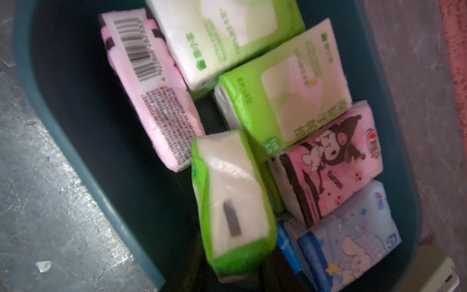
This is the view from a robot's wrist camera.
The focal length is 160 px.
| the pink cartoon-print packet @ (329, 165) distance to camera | 10.4 centimeters |
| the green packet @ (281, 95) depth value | 9.1 centimeters |
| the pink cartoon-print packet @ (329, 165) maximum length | 7.6 centimeters |
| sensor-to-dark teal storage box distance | 9.6 centimeters |
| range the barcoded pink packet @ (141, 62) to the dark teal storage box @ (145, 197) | 6.8 centimeters |
